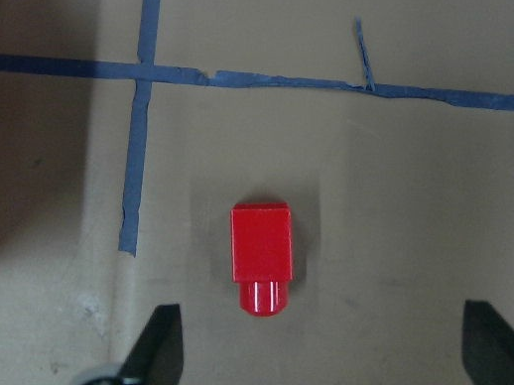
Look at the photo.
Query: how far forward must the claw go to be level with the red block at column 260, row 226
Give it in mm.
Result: The red block at column 260, row 226 is 79 mm ahead.
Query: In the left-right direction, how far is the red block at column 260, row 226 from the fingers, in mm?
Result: Probably 26 mm left.
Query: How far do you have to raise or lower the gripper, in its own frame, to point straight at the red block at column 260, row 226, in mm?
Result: That's 10 mm up, gripper frame.
